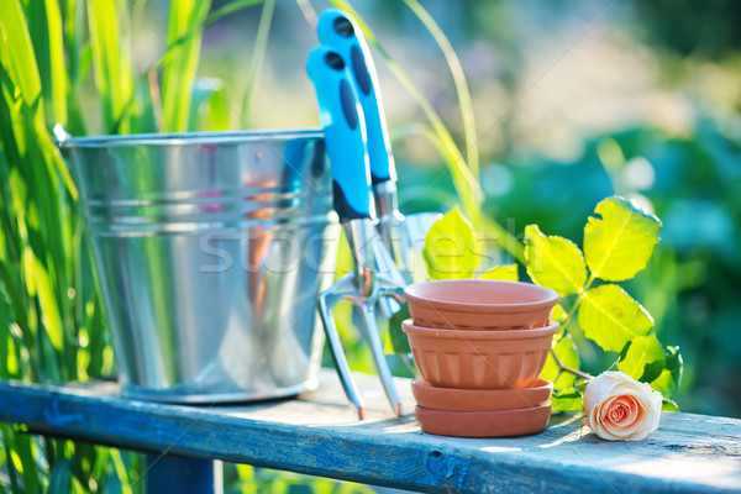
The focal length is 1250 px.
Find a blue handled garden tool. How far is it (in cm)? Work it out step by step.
Position in the image: (351, 216)
Edges: (329, 50), (362, 416)
Size in the image = sqrt((362 - 329)^2 + (416 - 50)^2) = 367 px
Physical size: about 28.0 cm
Depth = focal length * physical size / size in the image = 1250 * 28.0 / 367 = 95.4 cm
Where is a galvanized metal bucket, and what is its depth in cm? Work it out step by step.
Position in the image: (210, 259)
Edges: (173, 136), (252, 398)
Size in the image = sqrt((252 - 173)^2 + (398 - 136)^2) = 274 px
Physical size: about 21.5 cm
Depth = focal length * physical size / size in the image = 1250 * 21.5 / 274 = 98.1 cm
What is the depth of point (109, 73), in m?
1.093
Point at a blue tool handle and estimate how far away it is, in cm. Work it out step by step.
Position in the image: (364, 85)
Edges: (335, 9), (393, 180)
Size in the image = sqrt((393 - 335)^2 + (180 - 9)^2) = 181 px
Physical size: about 14.0 cm
Depth = focal length * physical size / size in the image = 1250 * 14.0 / 181 = 96.7 cm
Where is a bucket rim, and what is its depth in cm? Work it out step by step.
Position in the image: (190, 138)
Edges: (57, 143), (321, 133)
Size in the image = sqrt((321 - 57)^2 + (143 - 133)^2) = 264 px
Physical size: about 20.3 cm
Depth = focal length * physical size / size in the image = 1250 * 20.3 / 264 = 96.1 cm
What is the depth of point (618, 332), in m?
0.928
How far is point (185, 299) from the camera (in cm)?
97.9
